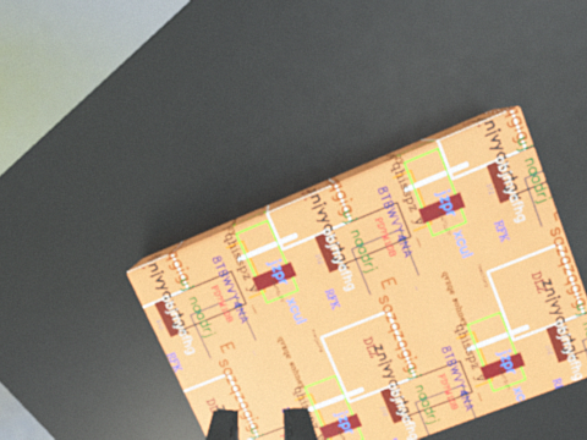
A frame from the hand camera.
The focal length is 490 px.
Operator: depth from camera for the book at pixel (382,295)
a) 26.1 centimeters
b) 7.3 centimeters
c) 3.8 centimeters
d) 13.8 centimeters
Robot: a
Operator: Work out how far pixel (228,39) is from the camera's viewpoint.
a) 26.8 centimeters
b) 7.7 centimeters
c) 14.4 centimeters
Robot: a
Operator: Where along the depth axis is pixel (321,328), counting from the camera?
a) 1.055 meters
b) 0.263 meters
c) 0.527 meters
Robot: b
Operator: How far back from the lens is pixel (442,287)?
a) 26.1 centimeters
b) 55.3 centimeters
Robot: a
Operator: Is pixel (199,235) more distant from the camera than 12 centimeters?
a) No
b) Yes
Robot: b
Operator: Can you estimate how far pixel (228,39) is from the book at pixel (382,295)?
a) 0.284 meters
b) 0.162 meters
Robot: b
